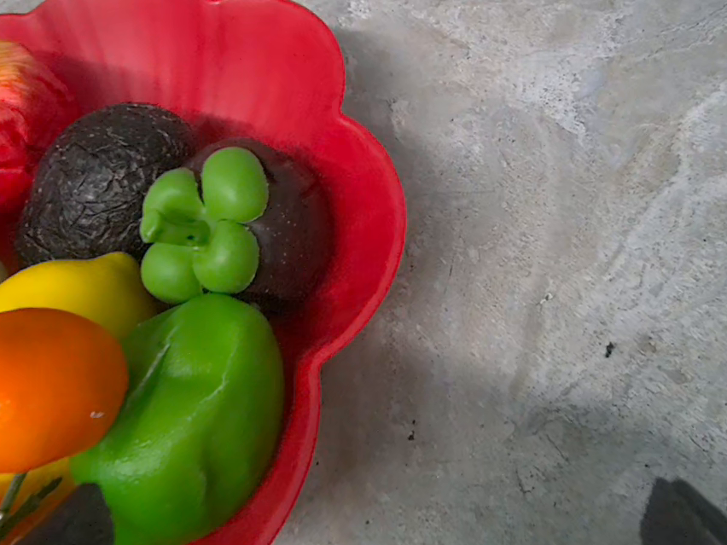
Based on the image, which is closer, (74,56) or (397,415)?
(397,415)

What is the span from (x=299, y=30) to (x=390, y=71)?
0.063 metres

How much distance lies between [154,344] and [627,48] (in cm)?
23.8

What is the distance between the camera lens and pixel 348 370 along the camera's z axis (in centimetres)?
22.1

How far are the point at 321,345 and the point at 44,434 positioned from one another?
0.072 meters

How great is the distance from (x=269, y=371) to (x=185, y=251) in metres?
0.044

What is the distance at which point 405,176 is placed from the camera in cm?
25.0

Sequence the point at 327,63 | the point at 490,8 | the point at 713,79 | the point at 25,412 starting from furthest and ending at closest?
the point at 490,8
the point at 713,79
the point at 327,63
the point at 25,412

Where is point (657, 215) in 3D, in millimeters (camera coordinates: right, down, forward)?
(118, -22, 227)

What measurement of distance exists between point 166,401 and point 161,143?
9.4cm

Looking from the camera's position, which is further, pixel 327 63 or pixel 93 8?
pixel 93 8

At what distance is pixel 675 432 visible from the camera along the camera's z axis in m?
0.198

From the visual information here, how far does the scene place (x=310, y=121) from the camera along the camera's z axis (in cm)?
22.4

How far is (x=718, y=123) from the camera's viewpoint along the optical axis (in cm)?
23.9

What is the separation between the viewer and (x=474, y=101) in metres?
0.261

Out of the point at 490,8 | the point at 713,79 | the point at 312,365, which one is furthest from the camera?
the point at 490,8

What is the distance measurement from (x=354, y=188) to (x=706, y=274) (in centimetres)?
13.5

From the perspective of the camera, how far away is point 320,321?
0.195 metres

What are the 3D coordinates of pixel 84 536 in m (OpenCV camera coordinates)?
(-0.041, 0.035, 0.092)

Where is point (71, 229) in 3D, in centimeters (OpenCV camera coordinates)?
(-10.3, -1.6, 20.7)

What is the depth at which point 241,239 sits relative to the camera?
0.570 ft

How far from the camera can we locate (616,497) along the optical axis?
0.636ft
